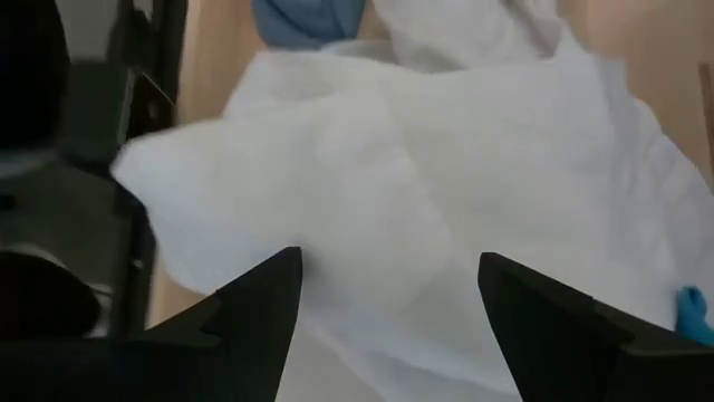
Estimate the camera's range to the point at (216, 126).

4.9 in

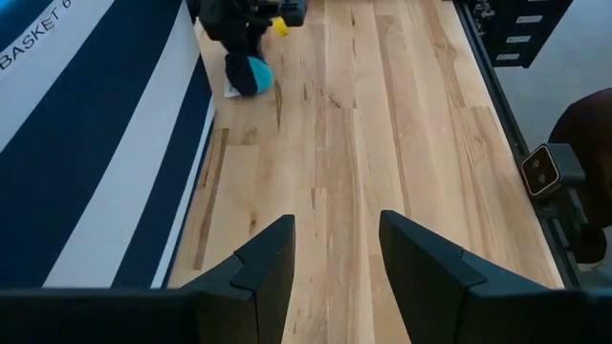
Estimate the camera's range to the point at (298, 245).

13.4 in

